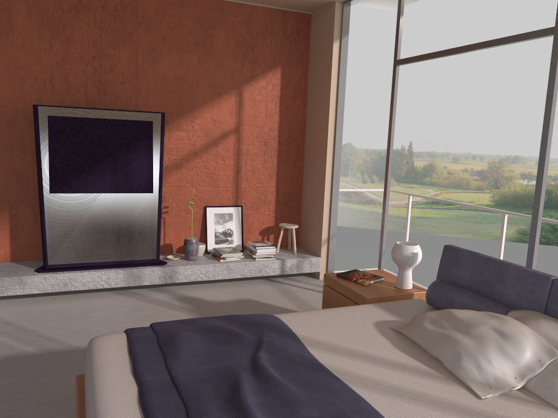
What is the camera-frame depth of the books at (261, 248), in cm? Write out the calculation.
Edges: (247, 248), (276, 250)
Real size parallel to the image plane ≈ 34.0 cm
Size in pixels = sqrt((276 - 247)^2 + (250 - 248)^2) = 29 px
Focal length ≈ 480 px
Depth = focal length * real size / size in pixels = 480 * 34.0 / 29 = 562.8 cm
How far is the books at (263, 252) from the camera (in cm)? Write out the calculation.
Edges: (247, 249), (276, 248)
Real size parallel to the image plane ≈ 33.6 cm
Size in pixels = sqrt((276 - 247)^2 + (249 - 248)^2) = 29 px
Depth = focal length * real size / size in pixels = 480 * 33.6 / 29 = 556.1 cm
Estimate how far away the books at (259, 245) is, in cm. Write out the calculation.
Edges: (247, 246), (274, 245)
Real size parallel to the image plane ≈ 31.5 cm
Size in pixels = sqrt((274 - 247)^2 + (246 - 245)^2) = 27 px
Depth = focal length * real size / size in pixels = 480 * 31.5 / 27 = 560.0 cm
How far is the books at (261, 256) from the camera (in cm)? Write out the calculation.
Edges: (247, 253), (275, 257)
Real size parallel to the image plane ≈ 32.7 cm
Size in pixels = sqrt((275 - 247)^2 + (257 - 253)^2) = 28 px
Depth = focal length * real size / size in pixels = 480 * 32.7 / 28 = 560.6 cm
